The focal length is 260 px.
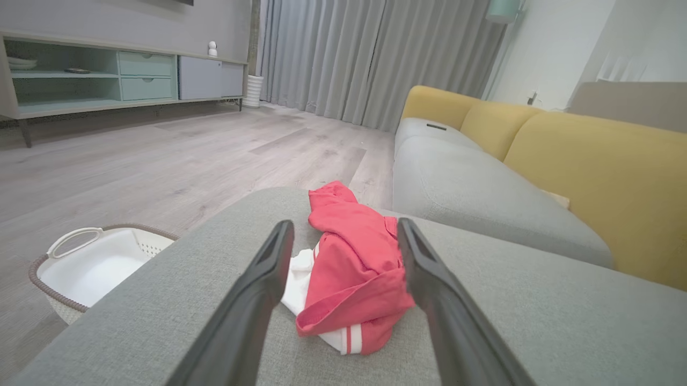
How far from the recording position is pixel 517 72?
2495mm

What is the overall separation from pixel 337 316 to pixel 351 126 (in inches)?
138.74

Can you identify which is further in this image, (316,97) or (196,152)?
(316,97)

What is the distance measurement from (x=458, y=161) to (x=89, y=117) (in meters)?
2.344

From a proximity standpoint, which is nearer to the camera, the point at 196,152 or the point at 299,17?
the point at 196,152

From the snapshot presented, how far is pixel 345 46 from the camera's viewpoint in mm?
3469

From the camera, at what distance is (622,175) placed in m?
0.771

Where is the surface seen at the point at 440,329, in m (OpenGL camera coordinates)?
(0.025, -0.032, -0.066)

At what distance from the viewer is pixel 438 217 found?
27.68 inches

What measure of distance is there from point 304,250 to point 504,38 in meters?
4.023

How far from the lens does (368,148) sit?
2583 millimetres

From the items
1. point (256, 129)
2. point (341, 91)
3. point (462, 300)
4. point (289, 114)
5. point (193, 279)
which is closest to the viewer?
point (462, 300)

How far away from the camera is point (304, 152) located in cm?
202.2

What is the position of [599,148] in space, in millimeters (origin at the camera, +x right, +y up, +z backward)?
(912, 201, -895)

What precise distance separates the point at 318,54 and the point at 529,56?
251.1cm

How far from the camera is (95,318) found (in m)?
0.228

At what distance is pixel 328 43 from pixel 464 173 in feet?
11.005

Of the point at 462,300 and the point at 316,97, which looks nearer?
the point at 462,300

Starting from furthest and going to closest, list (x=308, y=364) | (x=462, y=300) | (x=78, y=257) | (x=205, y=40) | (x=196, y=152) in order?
(x=205, y=40) → (x=196, y=152) → (x=78, y=257) → (x=308, y=364) → (x=462, y=300)

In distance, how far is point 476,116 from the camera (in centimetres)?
232.2

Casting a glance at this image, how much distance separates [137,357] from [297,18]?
4.196 metres

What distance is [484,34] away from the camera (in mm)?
3160

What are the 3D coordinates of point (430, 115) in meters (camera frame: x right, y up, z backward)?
(0.942, 0.970, -2.824)
